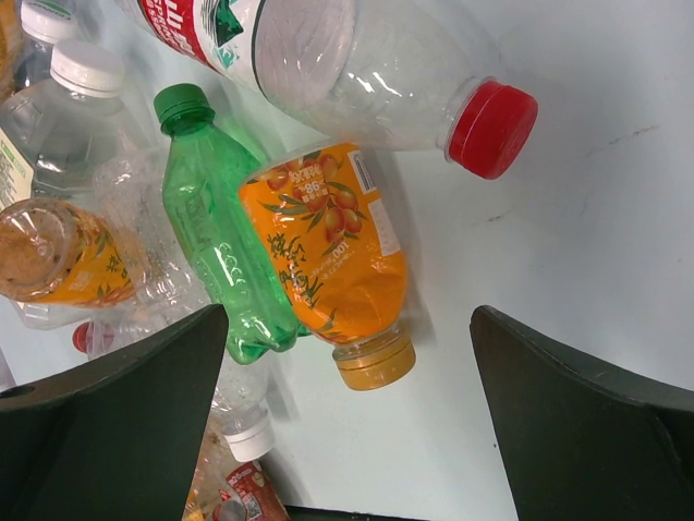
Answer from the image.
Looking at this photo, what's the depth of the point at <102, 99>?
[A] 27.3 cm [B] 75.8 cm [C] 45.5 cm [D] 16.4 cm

A

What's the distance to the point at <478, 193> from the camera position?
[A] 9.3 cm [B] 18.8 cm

B

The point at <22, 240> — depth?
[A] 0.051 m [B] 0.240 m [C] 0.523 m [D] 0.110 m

B

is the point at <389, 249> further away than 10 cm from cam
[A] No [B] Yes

B

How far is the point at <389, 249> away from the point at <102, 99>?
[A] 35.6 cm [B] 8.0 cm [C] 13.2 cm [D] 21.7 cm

D

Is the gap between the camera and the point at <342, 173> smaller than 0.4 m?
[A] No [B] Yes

B

